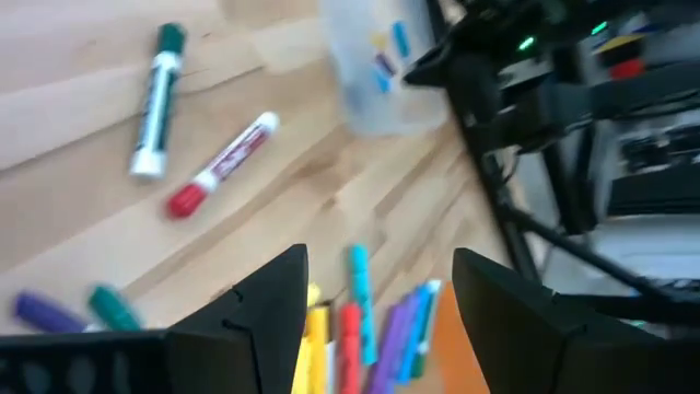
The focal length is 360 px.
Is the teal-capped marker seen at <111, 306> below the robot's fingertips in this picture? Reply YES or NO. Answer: YES
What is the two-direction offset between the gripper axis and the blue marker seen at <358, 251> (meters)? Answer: left: 0.006, down: 0.124
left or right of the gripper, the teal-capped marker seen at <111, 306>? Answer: left
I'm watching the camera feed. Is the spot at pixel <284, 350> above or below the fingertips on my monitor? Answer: below
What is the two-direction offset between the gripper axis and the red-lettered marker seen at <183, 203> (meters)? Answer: left: 0.131, down: 0.032
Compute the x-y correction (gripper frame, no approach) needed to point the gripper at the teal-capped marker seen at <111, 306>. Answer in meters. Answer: left: 0.161, down: 0.081
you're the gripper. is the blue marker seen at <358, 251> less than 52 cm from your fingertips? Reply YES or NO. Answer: YES
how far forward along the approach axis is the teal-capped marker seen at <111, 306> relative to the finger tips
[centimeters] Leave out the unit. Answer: 8.5
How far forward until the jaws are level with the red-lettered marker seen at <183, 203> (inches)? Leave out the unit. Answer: 5.4
